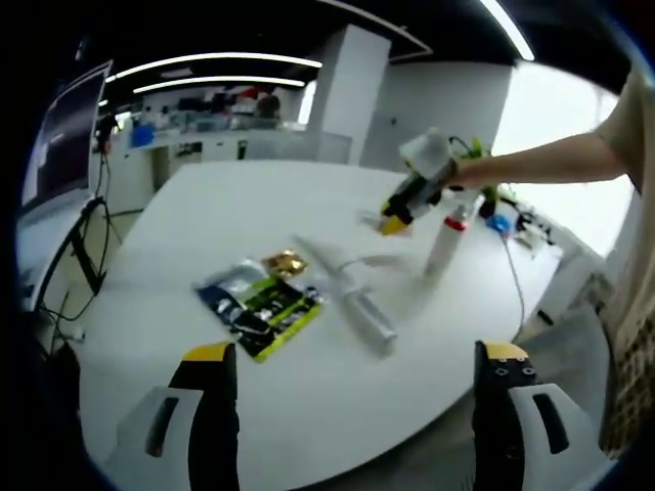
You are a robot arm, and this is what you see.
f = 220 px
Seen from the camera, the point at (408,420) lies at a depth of 0.17 meters.
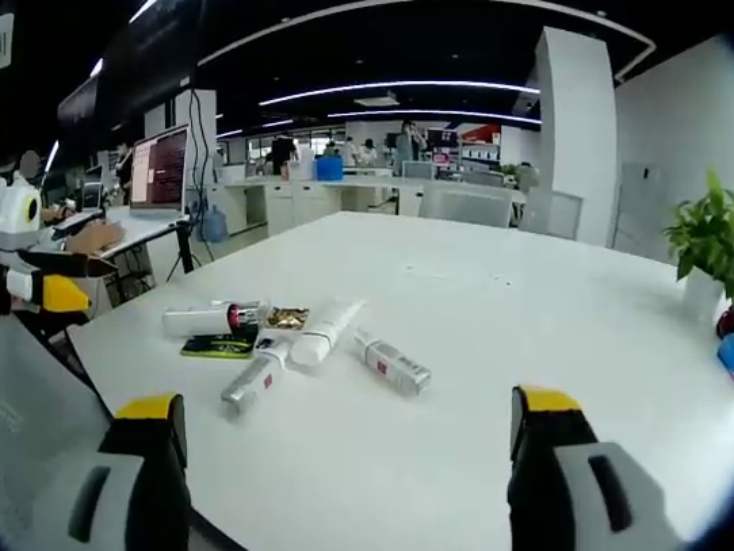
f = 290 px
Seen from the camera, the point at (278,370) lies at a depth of 0.31 meters.
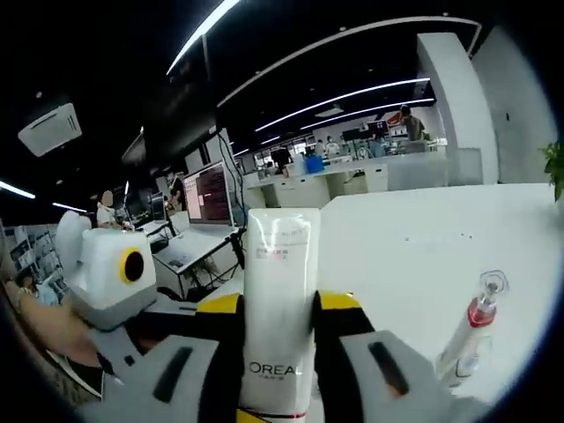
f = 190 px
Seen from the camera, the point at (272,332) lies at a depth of 0.09 meters.
